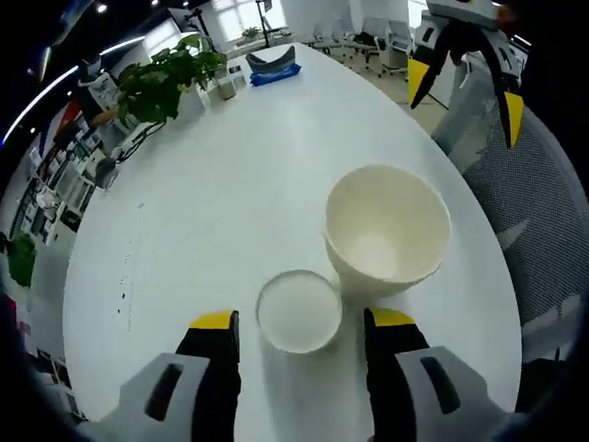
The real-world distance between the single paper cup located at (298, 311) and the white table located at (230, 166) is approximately 28.8 cm.
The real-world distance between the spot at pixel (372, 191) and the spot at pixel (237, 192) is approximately 21.3 cm.
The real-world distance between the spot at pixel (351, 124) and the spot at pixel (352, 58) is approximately 413.5 cm.
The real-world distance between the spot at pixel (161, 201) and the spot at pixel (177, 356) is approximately 36.3 cm.
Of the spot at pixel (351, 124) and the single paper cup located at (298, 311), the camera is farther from the spot at pixel (351, 124).
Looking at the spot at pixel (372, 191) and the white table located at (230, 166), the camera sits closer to the spot at pixel (372, 191).
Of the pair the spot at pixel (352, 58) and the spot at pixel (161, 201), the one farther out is the spot at pixel (352, 58).
